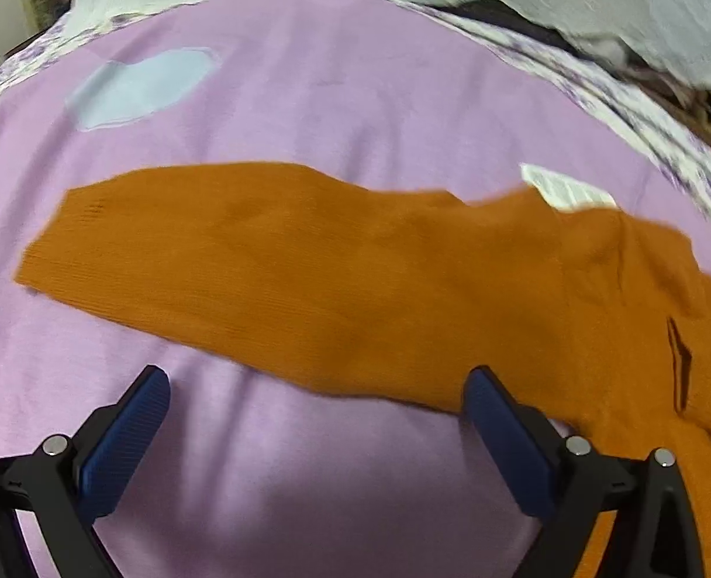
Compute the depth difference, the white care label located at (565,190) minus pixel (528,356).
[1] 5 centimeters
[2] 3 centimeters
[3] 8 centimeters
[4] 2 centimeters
3
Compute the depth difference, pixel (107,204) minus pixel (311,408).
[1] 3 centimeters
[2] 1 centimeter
1
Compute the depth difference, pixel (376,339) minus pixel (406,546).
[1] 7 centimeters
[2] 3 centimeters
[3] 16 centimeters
2
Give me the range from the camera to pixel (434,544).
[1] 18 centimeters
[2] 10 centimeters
2
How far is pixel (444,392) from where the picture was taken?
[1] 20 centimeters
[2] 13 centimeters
2
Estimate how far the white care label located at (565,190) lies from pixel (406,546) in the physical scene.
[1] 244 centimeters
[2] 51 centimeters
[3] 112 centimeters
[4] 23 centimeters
4
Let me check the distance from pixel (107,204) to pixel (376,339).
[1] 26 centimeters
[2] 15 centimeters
2
